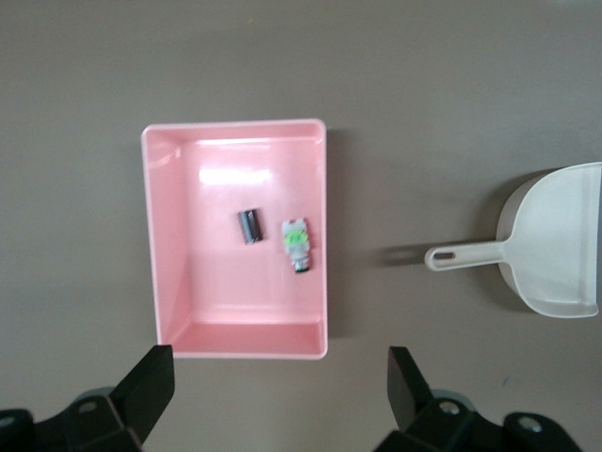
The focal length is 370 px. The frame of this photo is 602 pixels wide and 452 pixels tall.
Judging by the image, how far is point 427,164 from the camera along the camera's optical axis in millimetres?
564

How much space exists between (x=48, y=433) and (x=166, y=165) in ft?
1.543

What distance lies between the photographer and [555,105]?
0.544m

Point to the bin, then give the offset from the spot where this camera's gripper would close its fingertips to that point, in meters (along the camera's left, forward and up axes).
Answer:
(165, 282), offset (0.190, 0.361, -0.014)

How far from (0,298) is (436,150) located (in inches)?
30.40

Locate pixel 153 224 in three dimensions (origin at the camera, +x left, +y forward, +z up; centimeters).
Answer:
(20.5, 49.6, 0.7)

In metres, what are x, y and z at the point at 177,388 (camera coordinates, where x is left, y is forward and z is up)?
(0.220, 0.629, -0.275)

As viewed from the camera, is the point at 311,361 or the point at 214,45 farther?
the point at 311,361

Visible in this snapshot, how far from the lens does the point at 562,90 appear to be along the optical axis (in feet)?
1.773

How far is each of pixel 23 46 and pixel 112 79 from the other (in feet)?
0.494

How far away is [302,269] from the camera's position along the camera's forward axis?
0.572m

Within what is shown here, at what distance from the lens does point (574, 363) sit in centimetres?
58.8

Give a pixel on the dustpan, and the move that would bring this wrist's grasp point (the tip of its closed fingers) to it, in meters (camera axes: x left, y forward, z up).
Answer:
[555, 245], offset (-0.402, 0.398, 0.039)

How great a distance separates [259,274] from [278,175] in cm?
16.3

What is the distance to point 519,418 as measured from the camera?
0.099 meters

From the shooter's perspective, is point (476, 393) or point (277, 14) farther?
point (476, 393)

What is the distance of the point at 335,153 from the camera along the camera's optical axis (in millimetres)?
568

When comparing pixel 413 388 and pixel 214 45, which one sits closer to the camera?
pixel 413 388

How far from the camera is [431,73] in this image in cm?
54.7

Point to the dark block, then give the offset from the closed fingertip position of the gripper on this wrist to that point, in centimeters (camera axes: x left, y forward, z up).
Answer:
(248, 227), offset (7.6, 40.6, 6.6)
